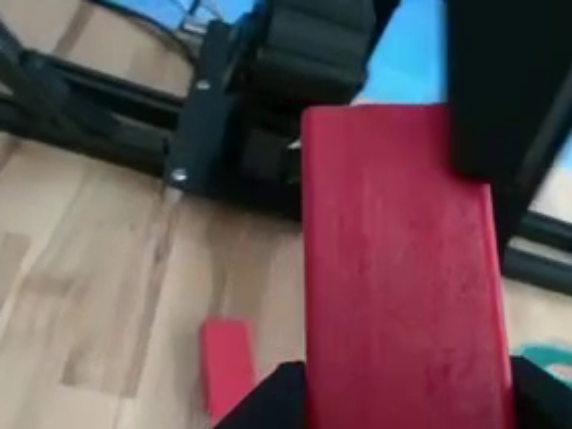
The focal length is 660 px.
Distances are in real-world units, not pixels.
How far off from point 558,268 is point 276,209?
0.259 metres

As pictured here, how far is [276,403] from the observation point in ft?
0.283

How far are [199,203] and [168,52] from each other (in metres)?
0.174

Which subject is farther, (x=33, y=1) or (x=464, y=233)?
(x=33, y=1)

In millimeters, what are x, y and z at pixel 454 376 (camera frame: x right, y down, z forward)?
(24, 23, 91)

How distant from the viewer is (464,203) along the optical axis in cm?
10.1

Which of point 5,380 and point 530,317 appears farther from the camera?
point 530,317

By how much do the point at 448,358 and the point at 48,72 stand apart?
437 millimetres

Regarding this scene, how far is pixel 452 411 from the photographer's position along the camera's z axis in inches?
3.51

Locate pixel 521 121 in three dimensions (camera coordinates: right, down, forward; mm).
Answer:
(35, -14, 97)

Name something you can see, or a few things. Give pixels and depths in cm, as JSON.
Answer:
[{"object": "red bar block", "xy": [409, 295], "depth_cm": 9.6}]

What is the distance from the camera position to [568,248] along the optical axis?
23.81 inches

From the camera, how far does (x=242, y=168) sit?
0.504m

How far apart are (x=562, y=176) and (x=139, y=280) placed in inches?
18.43

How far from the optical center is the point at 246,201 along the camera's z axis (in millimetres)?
505

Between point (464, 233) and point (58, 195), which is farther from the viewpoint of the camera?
point (58, 195)

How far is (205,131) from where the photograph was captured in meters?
0.523

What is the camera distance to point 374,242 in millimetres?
100
